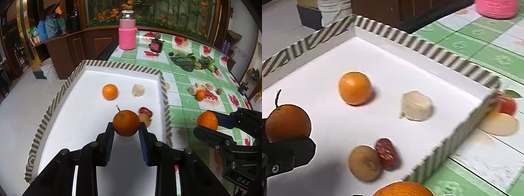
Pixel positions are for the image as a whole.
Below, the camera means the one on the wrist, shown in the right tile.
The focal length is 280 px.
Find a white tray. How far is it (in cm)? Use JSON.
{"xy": [442, 153], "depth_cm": 22.1}
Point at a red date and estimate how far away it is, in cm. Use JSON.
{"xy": [387, 154], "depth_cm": 22.5}
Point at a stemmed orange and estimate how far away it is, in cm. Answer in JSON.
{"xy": [288, 122], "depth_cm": 16.8}
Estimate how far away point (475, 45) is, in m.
0.374
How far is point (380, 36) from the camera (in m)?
0.340
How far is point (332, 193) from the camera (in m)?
0.220
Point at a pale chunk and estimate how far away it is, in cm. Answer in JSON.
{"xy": [417, 106], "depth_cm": 26.0}
